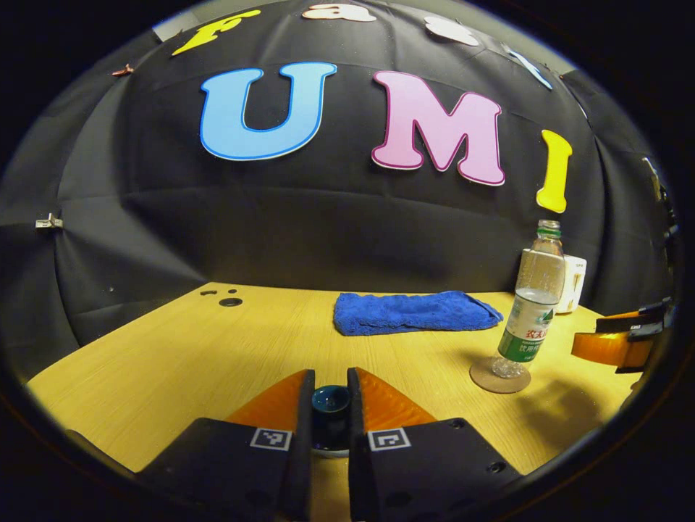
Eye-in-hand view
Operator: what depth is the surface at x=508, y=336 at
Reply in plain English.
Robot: Relative to the camera, the surface at x=508, y=336 sits at a depth of 8.8 in.
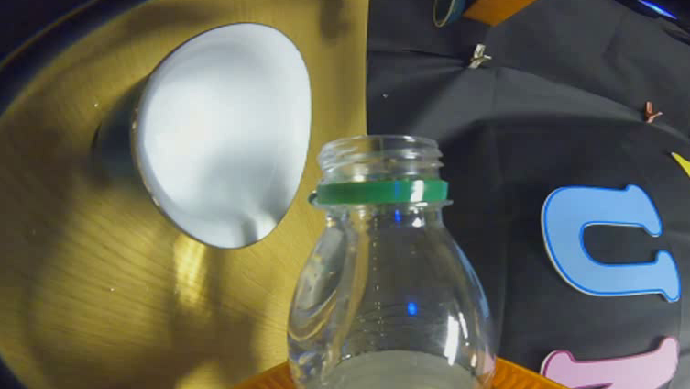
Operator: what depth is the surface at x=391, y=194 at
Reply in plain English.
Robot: Relative to the camera, the surface at x=391, y=194 sits at a depth of 2.8 in.
